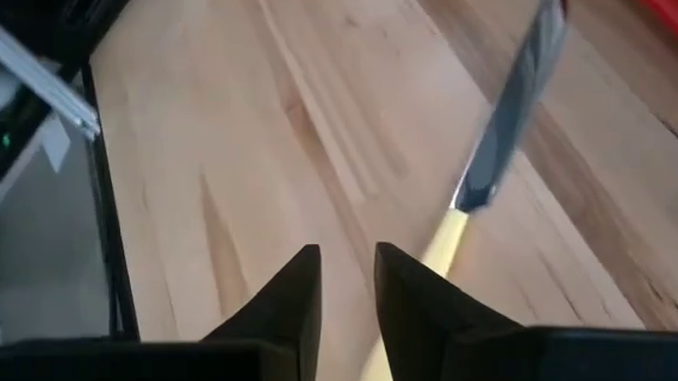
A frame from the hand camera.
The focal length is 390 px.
> For the knife at pixel (x=497, y=156), what's the left/right correction for the gripper (m)?
0.076 m right
> How much reach is still needed along the approach axis to get level with the knife at pixel (x=497, y=156) (m)?
0.076 m
> Tell me whether the knife at pixel (x=497, y=156) is above or below the gripper axis in the wrist view, and how far. Measure in m.
0.010 m up
